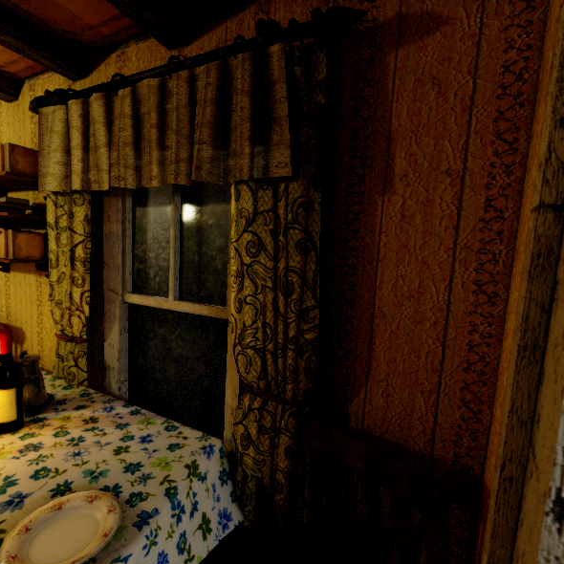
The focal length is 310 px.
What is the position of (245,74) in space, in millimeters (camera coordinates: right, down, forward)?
(-140, -803, 1214)

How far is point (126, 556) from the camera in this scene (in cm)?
87

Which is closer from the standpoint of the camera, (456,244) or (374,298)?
(456,244)

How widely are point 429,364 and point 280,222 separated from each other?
80 centimetres

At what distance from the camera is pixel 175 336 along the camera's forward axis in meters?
1.84

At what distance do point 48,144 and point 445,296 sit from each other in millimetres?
2219

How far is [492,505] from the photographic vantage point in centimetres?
71

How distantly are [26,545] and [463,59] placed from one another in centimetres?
205

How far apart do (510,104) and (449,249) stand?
0.49m

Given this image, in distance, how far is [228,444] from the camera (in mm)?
1596

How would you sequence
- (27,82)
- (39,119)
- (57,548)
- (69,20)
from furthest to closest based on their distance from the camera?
(27,82)
(39,119)
(69,20)
(57,548)

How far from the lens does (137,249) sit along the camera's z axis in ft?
6.39

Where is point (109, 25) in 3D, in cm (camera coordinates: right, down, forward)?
(-91, -136, 169)

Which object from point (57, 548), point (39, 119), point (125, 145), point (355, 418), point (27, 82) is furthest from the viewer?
point (27, 82)

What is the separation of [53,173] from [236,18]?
129 centimetres

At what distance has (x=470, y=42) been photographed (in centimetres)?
105

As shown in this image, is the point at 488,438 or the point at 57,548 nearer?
the point at 57,548

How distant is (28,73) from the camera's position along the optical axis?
2.22 m

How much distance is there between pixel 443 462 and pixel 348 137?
4.36 feet

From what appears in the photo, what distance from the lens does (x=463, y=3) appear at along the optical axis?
3.46ft

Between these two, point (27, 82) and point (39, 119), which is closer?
point (39, 119)

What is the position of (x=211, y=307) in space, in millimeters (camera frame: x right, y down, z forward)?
(-375, 140, 1650)

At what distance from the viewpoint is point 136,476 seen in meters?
1.18
